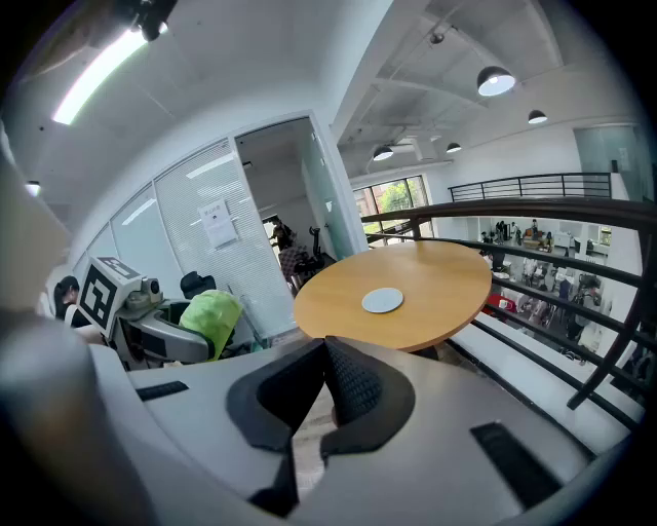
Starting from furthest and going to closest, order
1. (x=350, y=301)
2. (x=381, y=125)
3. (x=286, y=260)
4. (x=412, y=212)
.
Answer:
(x=381, y=125)
(x=286, y=260)
(x=412, y=212)
(x=350, y=301)

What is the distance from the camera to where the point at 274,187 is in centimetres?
402.8

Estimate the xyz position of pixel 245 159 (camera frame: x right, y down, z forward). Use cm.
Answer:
(-210.6, -257.6, 329.2)

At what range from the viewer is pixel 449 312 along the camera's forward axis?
1.213ft

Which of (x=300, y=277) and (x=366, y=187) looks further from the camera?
(x=366, y=187)

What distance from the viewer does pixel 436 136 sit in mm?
3328

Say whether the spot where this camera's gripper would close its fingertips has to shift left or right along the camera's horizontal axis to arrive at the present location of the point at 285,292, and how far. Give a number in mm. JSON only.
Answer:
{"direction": "left", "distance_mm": 484}

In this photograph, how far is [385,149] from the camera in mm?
3146

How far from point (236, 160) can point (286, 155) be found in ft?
10.04

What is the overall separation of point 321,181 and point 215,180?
1.33 m

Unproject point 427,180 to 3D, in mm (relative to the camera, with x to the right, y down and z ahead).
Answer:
(4115, -3310, 5357)

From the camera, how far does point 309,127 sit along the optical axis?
153.8 cm

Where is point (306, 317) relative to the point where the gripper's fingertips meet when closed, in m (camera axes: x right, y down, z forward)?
(-0.084, 0.190, 0.520)

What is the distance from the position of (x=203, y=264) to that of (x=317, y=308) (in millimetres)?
1554

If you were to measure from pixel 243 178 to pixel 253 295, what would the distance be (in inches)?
50.94

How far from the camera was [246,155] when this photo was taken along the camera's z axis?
318.0cm

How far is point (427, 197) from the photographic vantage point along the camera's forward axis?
18.294 ft

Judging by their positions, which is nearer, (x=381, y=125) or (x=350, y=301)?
(x=350, y=301)

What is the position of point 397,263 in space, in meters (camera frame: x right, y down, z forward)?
(0.391, 0.018, 0.825)

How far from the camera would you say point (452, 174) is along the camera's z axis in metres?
5.07

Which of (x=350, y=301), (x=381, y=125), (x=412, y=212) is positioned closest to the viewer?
(x=350, y=301)

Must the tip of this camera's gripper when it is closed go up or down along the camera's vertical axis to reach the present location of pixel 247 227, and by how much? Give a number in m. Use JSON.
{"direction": "up", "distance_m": 0.400}

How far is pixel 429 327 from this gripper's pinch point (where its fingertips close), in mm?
399

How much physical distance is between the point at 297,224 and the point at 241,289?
3103 millimetres

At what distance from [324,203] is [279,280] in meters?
1.34

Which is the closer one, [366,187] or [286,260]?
[286,260]

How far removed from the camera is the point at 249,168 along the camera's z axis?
12.117 ft
